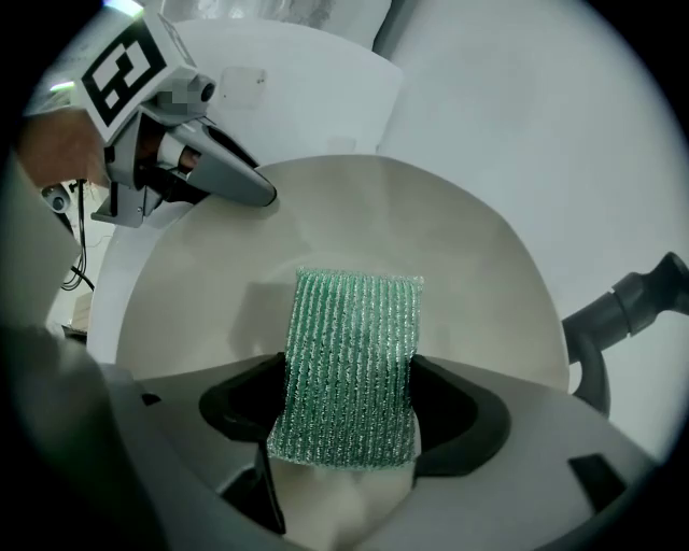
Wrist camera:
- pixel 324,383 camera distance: 7.3 centimetres.
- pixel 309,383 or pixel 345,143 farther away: Pixel 345,143.
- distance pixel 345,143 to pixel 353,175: 17.0 centimetres.
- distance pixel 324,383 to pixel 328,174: 16.4 centimetres.
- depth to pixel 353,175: 13.9 centimetres.
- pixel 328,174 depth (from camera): 13.9 centimetres.
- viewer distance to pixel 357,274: 9.7 centimetres.
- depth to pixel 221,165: 8.5 centimetres.
